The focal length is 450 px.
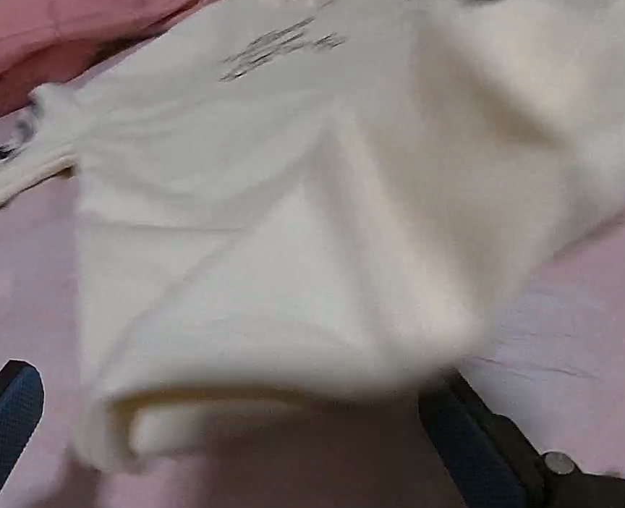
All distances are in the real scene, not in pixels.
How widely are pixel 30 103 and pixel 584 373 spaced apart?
2.427 feet

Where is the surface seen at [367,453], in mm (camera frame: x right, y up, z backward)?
(17, -54, -113)

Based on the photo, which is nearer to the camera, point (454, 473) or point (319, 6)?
point (454, 473)

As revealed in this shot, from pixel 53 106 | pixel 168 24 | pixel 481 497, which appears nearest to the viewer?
pixel 481 497

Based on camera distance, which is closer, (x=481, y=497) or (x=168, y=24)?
(x=481, y=497)

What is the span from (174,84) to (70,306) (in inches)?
10.64

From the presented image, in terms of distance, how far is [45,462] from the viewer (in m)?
0.12

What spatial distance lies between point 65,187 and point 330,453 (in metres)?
0.27

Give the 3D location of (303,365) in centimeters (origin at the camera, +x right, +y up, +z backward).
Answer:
(-0.2, -3.0, -11.6)

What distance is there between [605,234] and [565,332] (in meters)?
0.05

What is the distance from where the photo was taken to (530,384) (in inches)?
3.90

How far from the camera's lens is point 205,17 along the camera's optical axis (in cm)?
47.8

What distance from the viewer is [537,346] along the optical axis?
0.344 ft

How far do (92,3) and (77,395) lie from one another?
0.60 meters

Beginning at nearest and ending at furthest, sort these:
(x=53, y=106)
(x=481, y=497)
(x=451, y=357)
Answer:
(x=481, y=497) → (x=451, y=357) → (x=53, y=106)

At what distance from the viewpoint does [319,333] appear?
0.12m

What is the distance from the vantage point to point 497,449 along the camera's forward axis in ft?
0.25

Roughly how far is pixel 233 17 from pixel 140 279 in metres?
0.43

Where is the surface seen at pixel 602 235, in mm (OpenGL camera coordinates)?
(99, 5, -127)

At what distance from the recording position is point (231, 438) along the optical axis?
0.404 feet

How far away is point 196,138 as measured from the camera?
27.3 cm

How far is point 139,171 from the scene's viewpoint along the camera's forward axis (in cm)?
25.0
